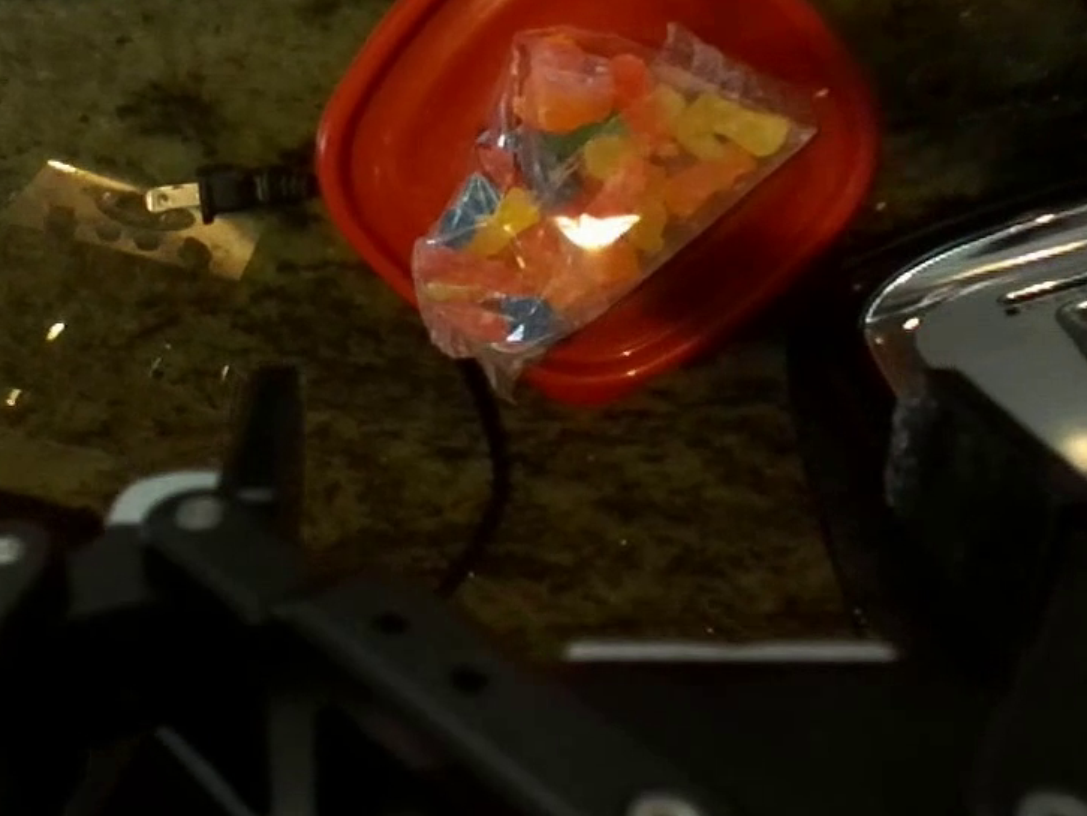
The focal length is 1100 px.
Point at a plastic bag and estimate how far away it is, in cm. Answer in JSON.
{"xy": [635, 135], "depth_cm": 31.4}
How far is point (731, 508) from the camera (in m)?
0.433
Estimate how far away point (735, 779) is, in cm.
8.0
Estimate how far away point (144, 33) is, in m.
0.361
